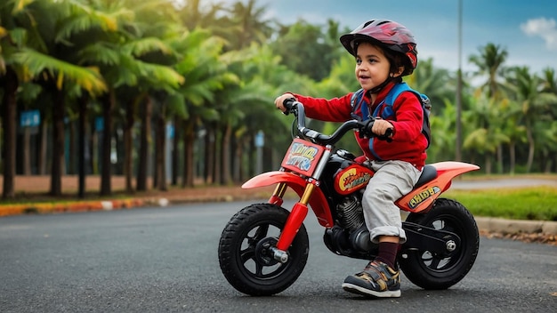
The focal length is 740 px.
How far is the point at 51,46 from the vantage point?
18141mm

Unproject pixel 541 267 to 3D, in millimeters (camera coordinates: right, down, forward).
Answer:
(2175, 916, 6105)

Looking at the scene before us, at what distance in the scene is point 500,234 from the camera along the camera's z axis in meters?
9.49

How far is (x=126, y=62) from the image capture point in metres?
18.8

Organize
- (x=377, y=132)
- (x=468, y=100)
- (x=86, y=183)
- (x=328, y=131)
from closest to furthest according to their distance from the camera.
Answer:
1. (x=377, y=132)
2. (x=86, y=183)
3. (x=328, y=131)
4. (x=468, y=100)

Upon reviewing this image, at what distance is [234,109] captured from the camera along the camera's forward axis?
1202 inches

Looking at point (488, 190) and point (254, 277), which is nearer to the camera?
point (254, 277)

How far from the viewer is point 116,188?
2648cm

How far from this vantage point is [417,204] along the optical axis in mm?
4539

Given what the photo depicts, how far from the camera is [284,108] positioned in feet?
14.9

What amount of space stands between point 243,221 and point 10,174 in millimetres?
15042

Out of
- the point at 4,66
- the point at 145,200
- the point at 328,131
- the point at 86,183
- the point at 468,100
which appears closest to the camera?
the point at 4,66

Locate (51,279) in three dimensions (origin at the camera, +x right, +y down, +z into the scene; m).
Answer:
(-1.62, 0.88, 5.25)

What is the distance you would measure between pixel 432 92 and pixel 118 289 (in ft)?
179

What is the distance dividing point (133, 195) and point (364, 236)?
17.9 meters

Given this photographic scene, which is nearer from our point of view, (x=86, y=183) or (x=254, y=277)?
(x=254, y=277)

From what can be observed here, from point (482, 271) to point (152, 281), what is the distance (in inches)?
102

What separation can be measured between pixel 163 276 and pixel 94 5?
14.6 m

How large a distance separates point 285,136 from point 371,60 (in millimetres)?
35629

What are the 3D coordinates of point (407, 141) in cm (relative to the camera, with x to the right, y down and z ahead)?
(75, -9, 428)

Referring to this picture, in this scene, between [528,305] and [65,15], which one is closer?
[528,305]

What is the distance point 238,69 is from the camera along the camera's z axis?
30609 mm

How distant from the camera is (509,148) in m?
73.2
